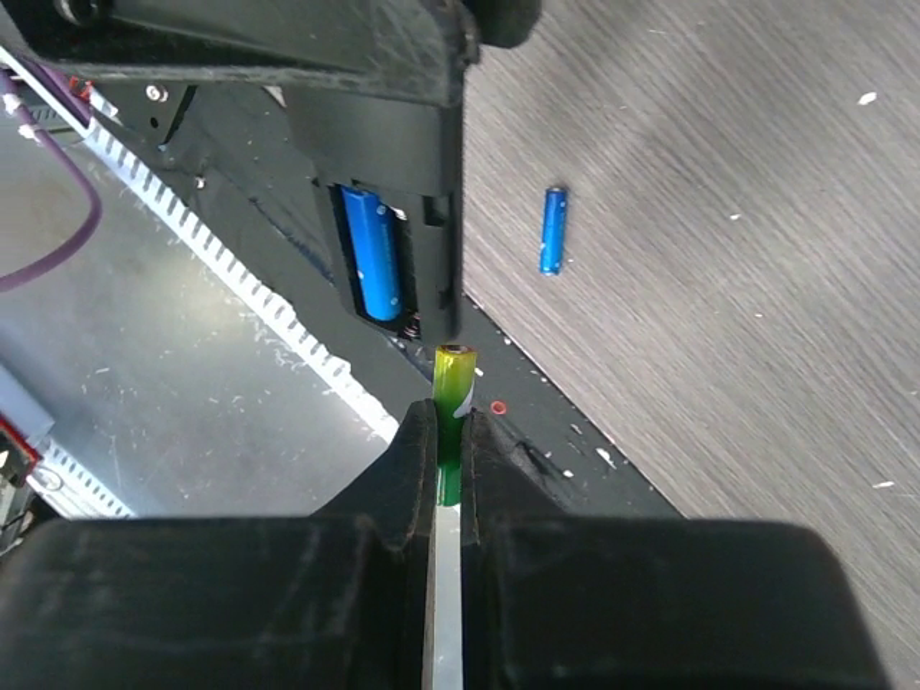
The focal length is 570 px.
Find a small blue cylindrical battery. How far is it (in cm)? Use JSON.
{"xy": [368, 216], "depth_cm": 12.9}
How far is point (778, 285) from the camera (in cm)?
25.5
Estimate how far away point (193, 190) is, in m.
0.353
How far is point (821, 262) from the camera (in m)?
0.245
